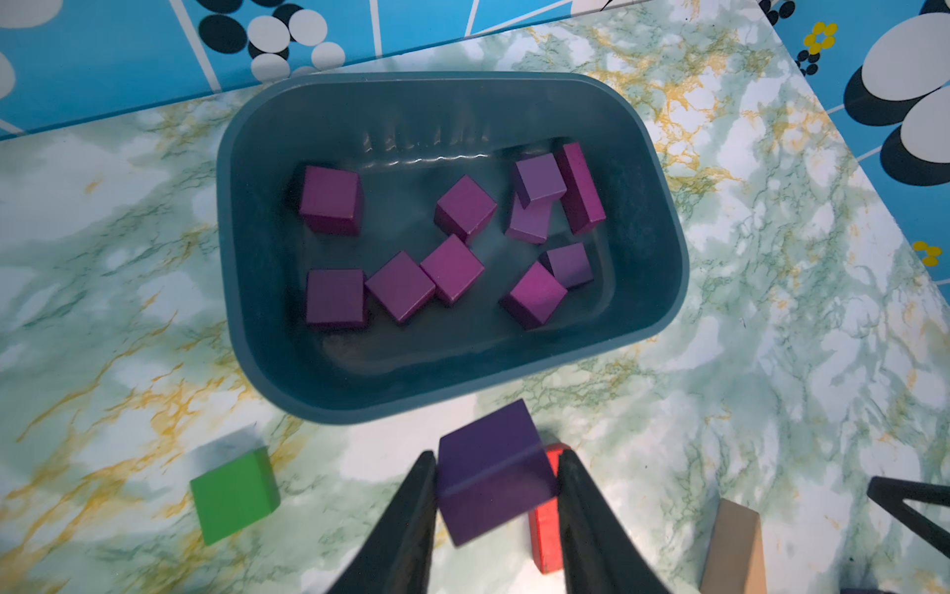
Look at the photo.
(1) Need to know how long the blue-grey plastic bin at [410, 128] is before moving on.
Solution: 24.8 centimetres
